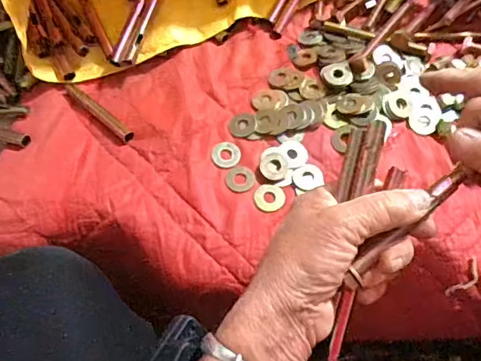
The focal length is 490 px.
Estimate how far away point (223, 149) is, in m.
0.41
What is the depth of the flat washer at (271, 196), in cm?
39.9
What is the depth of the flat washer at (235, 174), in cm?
40.6
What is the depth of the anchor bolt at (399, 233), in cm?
28.9
